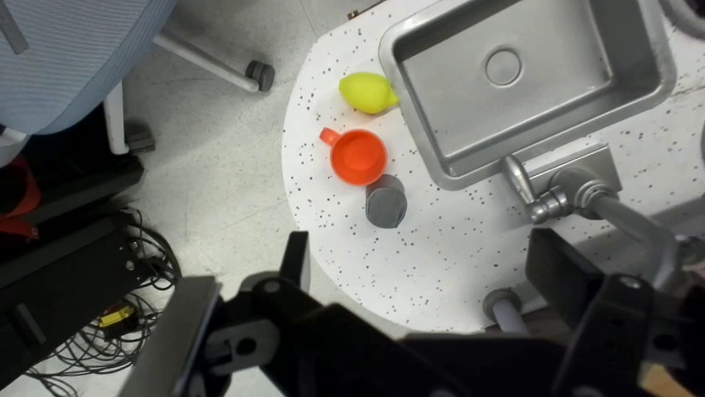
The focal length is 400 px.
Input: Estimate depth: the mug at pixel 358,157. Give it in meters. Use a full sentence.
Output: From where the picture was taken, the mug at pixel 358,157 is about 0.431 m away.
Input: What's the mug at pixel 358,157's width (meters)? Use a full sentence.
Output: The span of the mug at pixel 358,157 from edge to edge is 0.059 m.
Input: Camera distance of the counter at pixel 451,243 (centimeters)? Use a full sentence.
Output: The z-distance from the camera to the counter at pixel 451,243 is 46.1 cm.
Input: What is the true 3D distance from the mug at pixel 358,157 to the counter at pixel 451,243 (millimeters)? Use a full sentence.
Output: The 3D distance between the mug at pixel 358,157 and the counter at pixel 451,243 comes to 146 mm.
